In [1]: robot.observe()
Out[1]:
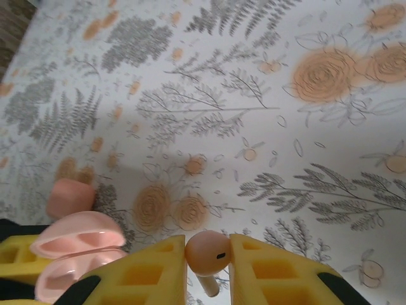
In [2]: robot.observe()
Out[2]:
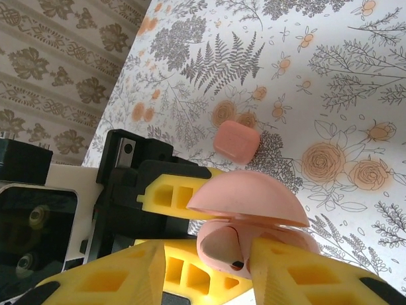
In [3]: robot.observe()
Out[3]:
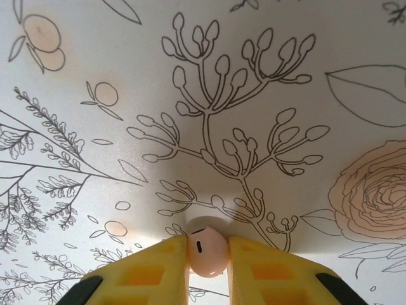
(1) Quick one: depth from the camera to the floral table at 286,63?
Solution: roughly 5.8 centimetres
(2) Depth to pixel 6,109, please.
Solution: roughly 7.5 centimetres
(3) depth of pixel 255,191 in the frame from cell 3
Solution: roughly 7.9 centimetres
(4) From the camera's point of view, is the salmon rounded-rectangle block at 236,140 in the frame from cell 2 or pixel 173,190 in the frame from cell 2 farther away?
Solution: the salmon rounded-rectangle block at 236,140 in the frame from cell 2
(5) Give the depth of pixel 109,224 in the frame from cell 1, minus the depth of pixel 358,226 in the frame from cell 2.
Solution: -9.3 centimetres
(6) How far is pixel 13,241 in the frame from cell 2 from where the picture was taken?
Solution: roughly 9.3 centimetres
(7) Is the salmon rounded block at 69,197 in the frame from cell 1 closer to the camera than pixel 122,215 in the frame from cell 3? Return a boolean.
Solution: false
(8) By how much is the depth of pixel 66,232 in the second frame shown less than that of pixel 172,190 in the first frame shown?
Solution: 9.0 centimetres
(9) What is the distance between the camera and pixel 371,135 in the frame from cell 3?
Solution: roughly 6.4 centimetres
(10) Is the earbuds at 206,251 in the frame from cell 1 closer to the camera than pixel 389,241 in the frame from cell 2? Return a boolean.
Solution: true
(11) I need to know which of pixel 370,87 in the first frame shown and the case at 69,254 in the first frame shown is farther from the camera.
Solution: pixel 370,87 in the first frame shown
